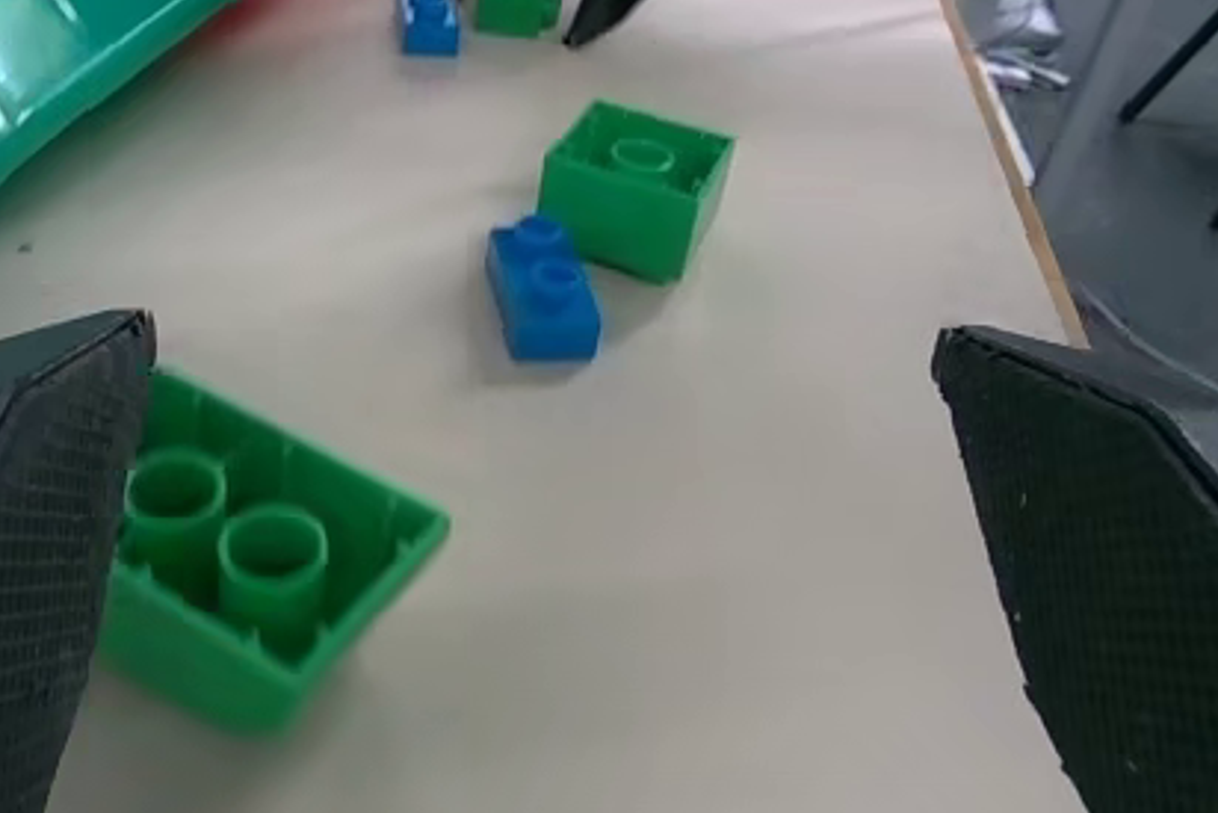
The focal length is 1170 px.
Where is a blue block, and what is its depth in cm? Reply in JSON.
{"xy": [542, 288], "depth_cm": 21.3}
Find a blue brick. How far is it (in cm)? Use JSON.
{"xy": [424, 13], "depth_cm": 32.2}
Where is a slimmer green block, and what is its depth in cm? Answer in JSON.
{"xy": [634, 178], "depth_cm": 23.6}
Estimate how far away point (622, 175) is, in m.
0.237
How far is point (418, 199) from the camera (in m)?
0.261
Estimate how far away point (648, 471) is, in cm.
19.4
